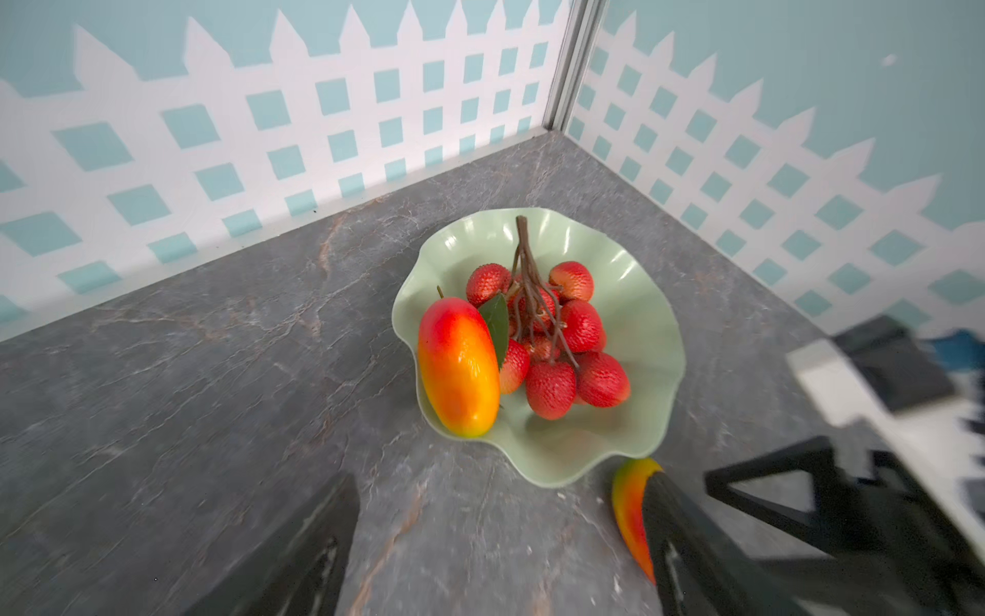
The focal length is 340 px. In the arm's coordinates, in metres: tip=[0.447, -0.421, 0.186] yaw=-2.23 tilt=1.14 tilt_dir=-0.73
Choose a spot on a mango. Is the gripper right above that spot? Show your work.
Mango: at (456, 353)
Going straight down, the gripper lands at: (452, 552)
Gap right in the picture ≈ -0.011 m
Gap up in the picture ≈ 0.079 m
Picture right, in the arm's axes = (cos(yaw), sin(yaw)) = (cos(-2.23), sin(-2.23)) = (-0.612, -0.790)
Picture up, in the arm's axes = (-sin(yaw), cos(yaw)) = (0.790, -0.612)
Move = gap right · picture right + gap up · picture up = -0.011 · (-0.612, -0.790) + 0.079 · (0.790, -0.612) = (0.069, -0.040) m
New position = tip + move = (0.447, -0.421) + (0.069, -0.040) = (0.516, -0.461) m
Distance to move = √(0.069² + (-0.040)²) = 0.080 m
Lined up (within 0.02 m)? 0.080 ≥ 0.02, so no
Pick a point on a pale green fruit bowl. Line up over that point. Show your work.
Pale green fruit bowl: at (552, 450)
Going straight down, the gripper lands at: (452, 552)
Gap right in the picture ≈ 0.061 m
Gap up in the picture ≈ 0.051 m
Picture right, in the arm's axes = (cos(yaw), sin(yaw)) = (cos(-2.23), sin(-2.23)) = (-0.612, -0.790)
Picture up, in the arm's axes = (-sin(yaw), cos(yaw)) = (0.790, -0.612)
Move = gap right · picture right + gap up · picture up = 0.061 · (-0.612, -0.790) + 0.051 · (0.790, -0.612) = (0.003, -0.079) m
New position = tip + move = (0.447, -0.421) + (0.003, -0.079) = (0.450, -0.500) m
Distance to move = √(0.003² + (-0.079)²) = 0.079 m
Lined up to begin with (within 0.02 m)? 0.079 ≥ 0.02, so no
